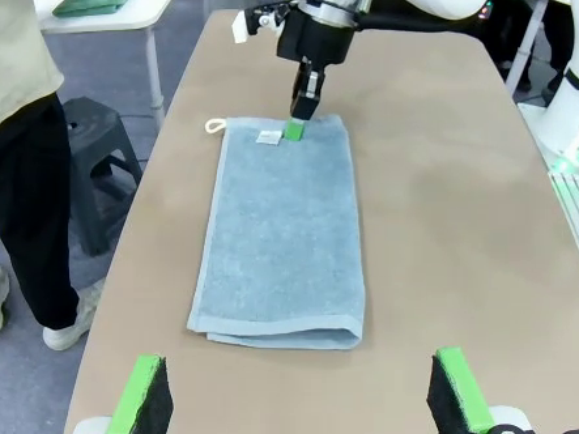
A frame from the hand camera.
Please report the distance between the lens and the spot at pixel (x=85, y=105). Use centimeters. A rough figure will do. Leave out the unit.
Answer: 144
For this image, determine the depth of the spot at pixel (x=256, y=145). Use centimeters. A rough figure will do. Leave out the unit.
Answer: 66
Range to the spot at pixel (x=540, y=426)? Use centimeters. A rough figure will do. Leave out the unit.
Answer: 40
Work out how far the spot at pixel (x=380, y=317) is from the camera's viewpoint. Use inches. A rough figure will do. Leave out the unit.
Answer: 19
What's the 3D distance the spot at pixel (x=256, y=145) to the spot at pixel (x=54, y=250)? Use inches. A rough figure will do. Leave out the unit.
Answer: 25
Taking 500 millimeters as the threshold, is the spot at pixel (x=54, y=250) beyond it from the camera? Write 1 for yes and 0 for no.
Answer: 1
